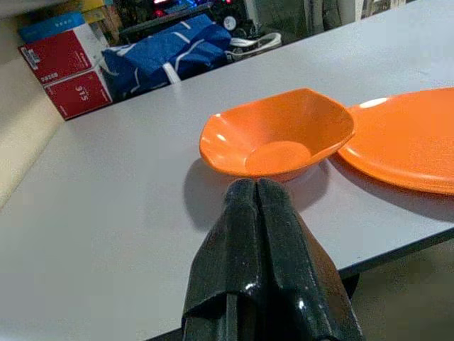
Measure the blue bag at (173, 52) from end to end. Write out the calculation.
Actual size ≈ 39.9 cm
Endpoints: (105, 77), (229, 33)
Size in pixels = sqrt((229 - 105)^2 + (77 - 33)^2) = 132 px
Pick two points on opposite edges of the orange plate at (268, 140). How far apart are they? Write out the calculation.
Actual size ≈ 17.7 cm
Endpoints: (204, 159), (351, 118)
Size in pixels = sqrt((351 - 204)^2 + (159 - 118)^2) = 153 px
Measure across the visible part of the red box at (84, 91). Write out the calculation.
Actual size ≈ 15.4 cm
Endpoints: (54, 103), (105, 84)
Size in pixels = sqrt((105 - 54)^2 + (103 - 84)^2) = 54 px
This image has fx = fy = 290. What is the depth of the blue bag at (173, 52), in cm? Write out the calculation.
Distance from the camera = focal length * actual size / size in pixels = 290 * 39.9 / 132 = 87.7 cm
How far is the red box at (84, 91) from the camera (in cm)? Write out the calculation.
Distance from the camera = focal length * actual size / size in pixels = 290 * 15.4 / 54 = 82.7 cm
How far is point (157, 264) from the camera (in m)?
0.305
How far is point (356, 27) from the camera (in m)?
0.822
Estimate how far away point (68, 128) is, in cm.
75.7
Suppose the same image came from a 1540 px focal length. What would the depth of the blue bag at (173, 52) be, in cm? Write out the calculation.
Distance from the camera = focal length * actual size / size in pixels = 1540 * 39.9 / 132 = 465.5 cm
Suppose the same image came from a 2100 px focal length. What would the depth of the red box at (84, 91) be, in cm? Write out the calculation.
Distance from the camera = focal length * actual size / size in pixels = 2100 * 15.4 / 54 = 598.9 cm
